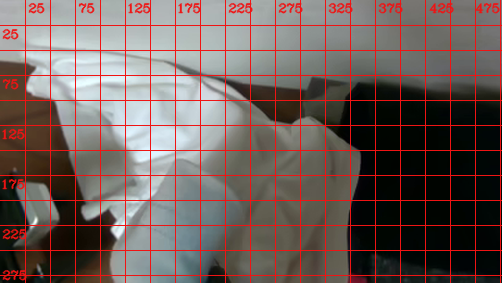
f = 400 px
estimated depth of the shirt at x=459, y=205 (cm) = 35
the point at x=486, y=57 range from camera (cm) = 42
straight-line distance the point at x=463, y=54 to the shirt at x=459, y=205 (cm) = 16
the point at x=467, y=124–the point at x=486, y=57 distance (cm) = 9
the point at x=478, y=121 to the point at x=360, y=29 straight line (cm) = 13
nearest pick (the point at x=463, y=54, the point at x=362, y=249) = point at x=362, y=249
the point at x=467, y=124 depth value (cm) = 38
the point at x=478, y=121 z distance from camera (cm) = 38
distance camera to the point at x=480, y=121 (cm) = 38
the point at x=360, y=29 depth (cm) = 41
